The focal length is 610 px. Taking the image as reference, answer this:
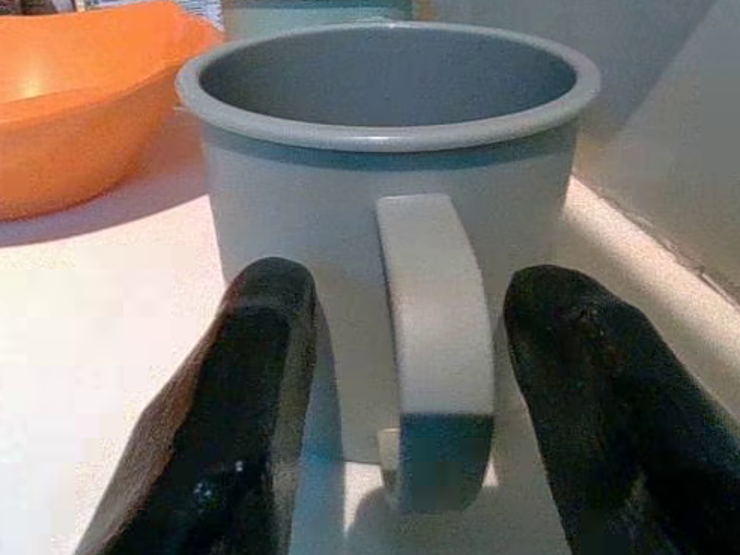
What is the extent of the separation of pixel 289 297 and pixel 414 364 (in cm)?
2.4

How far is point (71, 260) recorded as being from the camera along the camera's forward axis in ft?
0.69

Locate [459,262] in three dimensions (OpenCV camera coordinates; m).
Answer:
(0.012, -0.002, 0.085)

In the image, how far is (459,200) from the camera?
95mm

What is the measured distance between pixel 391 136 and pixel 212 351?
40mm

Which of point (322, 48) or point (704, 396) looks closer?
point (704, 396)

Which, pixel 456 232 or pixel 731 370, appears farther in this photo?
pixel 731 370

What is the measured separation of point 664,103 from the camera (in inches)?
5.29

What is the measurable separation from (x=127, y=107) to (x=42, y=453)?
11.1 centimetres

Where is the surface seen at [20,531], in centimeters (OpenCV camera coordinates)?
(-7.0, 5.1, 12.5)

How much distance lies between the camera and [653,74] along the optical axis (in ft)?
0.45

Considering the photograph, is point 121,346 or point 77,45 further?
point 77,45

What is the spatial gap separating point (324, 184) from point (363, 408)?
0.05m

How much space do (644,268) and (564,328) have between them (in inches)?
2.68

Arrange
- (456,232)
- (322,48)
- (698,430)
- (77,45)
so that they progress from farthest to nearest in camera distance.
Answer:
(77,45), (322,48), (456,232), (698,430)

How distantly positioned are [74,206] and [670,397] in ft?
0.77

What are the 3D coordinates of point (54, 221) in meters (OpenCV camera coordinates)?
(-0.121, -0.021, 0.232)

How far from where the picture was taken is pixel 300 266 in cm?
10.6

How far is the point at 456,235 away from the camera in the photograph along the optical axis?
90 millimetres

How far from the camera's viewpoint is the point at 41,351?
17.0cm

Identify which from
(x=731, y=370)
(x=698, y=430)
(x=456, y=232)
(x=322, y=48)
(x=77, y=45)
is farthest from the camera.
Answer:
(x=77, y=45)

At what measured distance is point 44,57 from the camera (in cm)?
30.0

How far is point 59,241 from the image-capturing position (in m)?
0.22
